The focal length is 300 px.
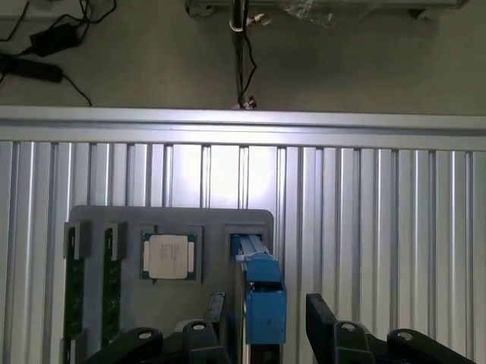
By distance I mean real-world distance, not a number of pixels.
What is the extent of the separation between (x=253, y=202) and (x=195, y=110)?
0.113 metres

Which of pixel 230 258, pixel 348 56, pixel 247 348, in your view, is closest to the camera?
pixel 247 348

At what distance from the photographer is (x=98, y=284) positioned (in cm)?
29.5

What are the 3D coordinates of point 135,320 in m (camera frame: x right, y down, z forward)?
(-0.106, 0.134, 0.295)

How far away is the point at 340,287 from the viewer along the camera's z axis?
305 millimetres

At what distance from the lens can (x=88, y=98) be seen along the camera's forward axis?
1.151m

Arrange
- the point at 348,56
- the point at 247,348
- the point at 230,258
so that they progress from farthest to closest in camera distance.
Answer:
the point at 348,56, the point at 230,258, the point at 247,348

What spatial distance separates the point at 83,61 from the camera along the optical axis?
115.7 cm

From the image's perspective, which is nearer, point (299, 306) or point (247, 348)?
point (247, 348)

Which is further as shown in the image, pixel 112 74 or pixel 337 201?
pixel 112 74

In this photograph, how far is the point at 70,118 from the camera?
30.8 cm

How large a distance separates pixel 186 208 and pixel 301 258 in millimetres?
127

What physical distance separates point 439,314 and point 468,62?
126.3 cm

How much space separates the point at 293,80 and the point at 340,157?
91.7 centimetres

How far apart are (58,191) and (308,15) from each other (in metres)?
1.065

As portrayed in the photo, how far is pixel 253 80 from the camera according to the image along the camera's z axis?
1.143m

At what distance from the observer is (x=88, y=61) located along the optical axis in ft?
3.797

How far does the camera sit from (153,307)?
0.296 meters

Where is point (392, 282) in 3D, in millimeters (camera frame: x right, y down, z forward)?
(154, 100, 306)

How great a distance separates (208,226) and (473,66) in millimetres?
1380

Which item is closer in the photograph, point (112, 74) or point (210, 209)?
point (210, 209)

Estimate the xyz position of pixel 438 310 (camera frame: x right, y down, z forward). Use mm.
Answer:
(202, 129, 305)

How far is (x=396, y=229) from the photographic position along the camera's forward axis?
0.309 metres
